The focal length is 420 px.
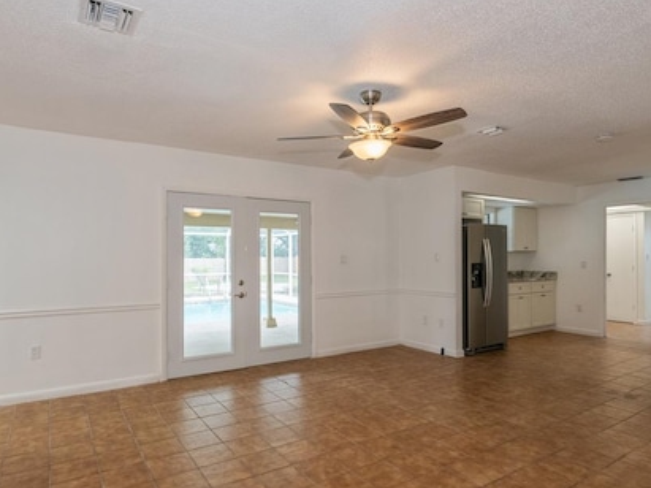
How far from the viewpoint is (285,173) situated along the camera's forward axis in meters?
5.46

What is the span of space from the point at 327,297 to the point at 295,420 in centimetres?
249

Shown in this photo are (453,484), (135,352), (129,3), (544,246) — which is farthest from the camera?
(544,246)

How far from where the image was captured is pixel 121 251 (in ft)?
14.3

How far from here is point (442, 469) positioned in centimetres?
266

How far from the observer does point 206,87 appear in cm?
307

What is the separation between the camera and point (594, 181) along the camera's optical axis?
709 cm

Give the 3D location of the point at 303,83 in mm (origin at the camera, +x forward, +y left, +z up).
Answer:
(2999, 168, 1107)

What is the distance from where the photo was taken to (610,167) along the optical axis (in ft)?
19.7

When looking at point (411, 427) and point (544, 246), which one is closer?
point (411, 427)

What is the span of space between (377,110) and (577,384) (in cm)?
354

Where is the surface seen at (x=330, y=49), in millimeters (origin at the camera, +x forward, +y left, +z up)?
(2550, -15, 1126)

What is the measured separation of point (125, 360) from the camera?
4.29 metres

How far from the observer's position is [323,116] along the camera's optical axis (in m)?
3.69

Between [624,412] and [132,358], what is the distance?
4699 mm

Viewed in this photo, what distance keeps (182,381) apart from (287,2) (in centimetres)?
387

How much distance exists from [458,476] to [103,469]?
2.26 metres

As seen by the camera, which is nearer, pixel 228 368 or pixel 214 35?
pixel 214 35

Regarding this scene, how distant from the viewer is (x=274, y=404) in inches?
149

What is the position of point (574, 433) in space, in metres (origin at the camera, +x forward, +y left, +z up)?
(3.26, -1.89, -1.46)

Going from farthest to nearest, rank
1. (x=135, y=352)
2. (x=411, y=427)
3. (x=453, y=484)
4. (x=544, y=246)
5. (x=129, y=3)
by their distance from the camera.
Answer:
(x=544, y=246) → (x=135, y=352) → (x=411, y=427) → (x=453, y=484) → (x=129, y=3)

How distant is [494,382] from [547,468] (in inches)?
76.2

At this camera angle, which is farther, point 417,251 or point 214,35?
point 417,251
